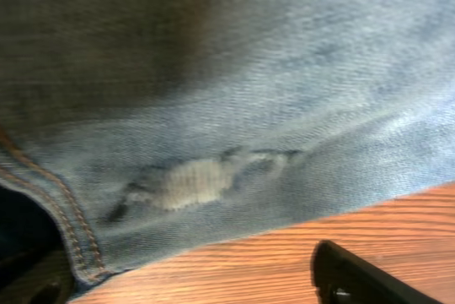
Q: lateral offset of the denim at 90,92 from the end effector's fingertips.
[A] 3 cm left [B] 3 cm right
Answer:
[A] 3 cm left
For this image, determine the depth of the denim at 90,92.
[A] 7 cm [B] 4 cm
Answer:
[A] 7 cm
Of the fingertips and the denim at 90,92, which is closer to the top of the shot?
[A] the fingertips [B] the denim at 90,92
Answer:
[B] the denim at 90,92
